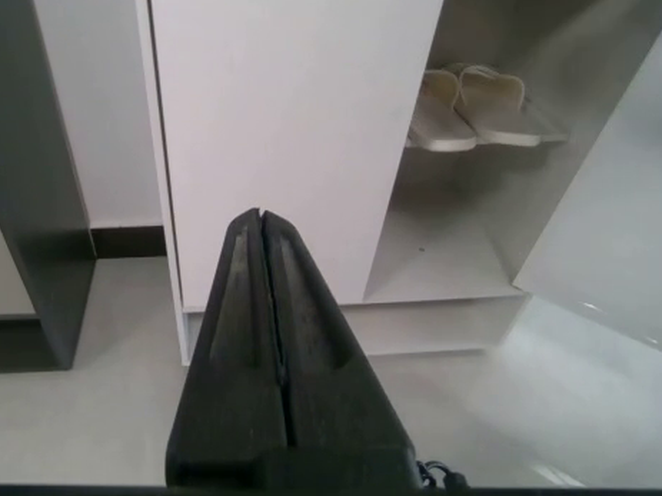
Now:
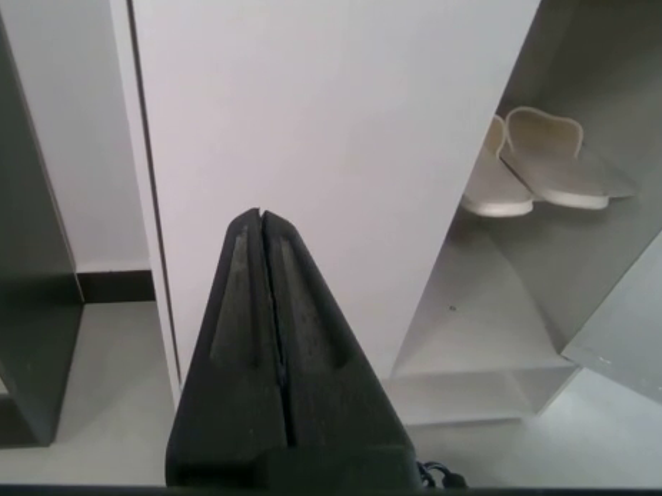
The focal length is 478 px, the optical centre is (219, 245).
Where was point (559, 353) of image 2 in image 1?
[511, 283]
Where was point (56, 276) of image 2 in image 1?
[74, 232]
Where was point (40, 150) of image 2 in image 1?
[61, 112]
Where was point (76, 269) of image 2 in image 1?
[90, 225]
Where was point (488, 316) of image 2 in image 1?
[452, 256]
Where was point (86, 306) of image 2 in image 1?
[98, 261]
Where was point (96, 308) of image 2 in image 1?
[107, 262]
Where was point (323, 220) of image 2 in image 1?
[299, 149]
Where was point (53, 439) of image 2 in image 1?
[71, 365]
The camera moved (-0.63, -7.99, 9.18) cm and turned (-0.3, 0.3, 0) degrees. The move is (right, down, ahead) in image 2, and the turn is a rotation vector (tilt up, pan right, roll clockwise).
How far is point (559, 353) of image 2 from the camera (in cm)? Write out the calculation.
Match in image 1: (511, 283)
Lens distortion: small
With the camera's turn undone = (511, 283) rotated by (0.3, -0.3, 0) degrees = (507, 280)
Disparity in y = 280 - 353 = -73 px
Pixels from centre = 280 - 245 = 35 px
Depth = (focal length * move down - pixels from centre * move ahead) / disparity = (478 * (-7.99) - 35 * 9.18) / (-73) = (-3819.22 - 321.3) / (-73) = -4140.52 / (-73) = 56.7 cm
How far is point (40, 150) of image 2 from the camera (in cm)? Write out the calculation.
Match in image 1: (61, 112)
Lens distortion: small
With the camera's turn undone = (61, 112) rotated by (0.3, -0.3, 0) degrees = (58, 109)
Disparity in y = 109 - 150 = -41 px
Pixels from centre = 109 - 245 = -136 px
Depth = (focal length * move down - pixels from centre * move ahead) / disparity = (478 * (-7.99) - (-136) * 9.18) / (-41) = (-3819.22 - (-1248.48)) / (-41) = -2570.74 / (-41) = 62.7 cm
